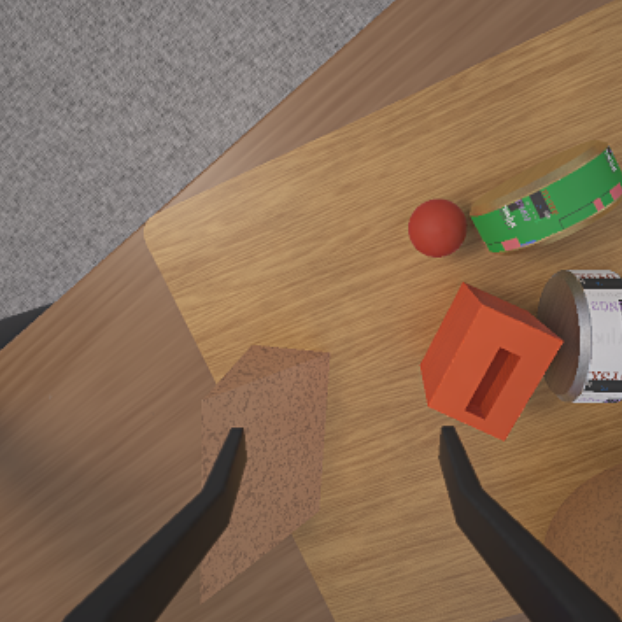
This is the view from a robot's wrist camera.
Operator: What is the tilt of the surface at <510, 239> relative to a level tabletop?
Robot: Approximately 51 deg.
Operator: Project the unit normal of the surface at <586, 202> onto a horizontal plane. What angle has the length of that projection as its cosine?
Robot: Approximately 81 deg.
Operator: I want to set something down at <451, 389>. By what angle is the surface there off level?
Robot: Approximately 1 deg.
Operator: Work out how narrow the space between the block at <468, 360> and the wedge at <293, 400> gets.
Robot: Approximately 7.0cm.
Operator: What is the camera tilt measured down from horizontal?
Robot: Approximately 73 deg.
